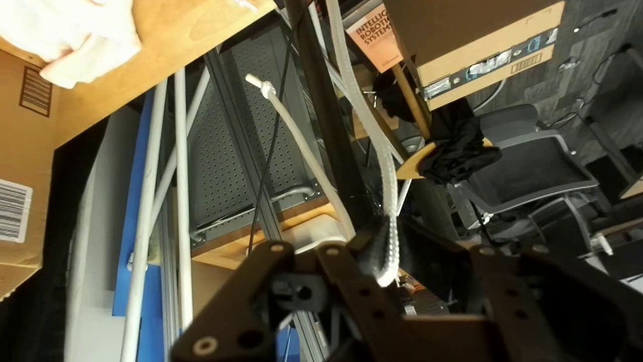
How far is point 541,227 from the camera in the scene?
3.68m

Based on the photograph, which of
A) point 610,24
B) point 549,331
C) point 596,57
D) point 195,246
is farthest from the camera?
point 596,57

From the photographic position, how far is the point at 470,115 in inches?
52.59

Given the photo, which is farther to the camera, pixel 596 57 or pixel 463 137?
pixel 596 57

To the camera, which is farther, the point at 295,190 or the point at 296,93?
the point at 296,93

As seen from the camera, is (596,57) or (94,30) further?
(596,57)

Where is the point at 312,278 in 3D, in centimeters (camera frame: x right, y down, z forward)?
(-0.3, 2.8, 11.0)

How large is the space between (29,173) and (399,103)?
5.231 ft

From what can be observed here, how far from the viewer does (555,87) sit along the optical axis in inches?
121.27

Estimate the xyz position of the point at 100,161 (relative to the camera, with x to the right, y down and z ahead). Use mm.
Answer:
(-828, -81, 1369)

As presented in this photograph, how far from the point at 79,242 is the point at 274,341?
1.13 metres

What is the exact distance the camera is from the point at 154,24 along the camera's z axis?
544 millimetres

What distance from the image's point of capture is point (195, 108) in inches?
55.37

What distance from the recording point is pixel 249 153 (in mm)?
1109

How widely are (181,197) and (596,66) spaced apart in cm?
332.2

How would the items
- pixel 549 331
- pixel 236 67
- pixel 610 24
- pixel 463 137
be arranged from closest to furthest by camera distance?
pixel 549 331
pixel 463 137
pixel 236 67
pixel 610 24

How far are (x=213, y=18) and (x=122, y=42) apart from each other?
13.3 centimetres

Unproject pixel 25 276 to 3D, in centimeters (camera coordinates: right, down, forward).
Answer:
(-37.1, 11.7, 46.1)

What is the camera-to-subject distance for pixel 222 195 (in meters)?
1.22

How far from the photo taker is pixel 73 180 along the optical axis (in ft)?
2.96

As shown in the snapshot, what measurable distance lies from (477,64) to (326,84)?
0.65 metres

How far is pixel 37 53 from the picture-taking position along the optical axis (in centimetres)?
50.1

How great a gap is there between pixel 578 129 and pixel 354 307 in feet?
15.54
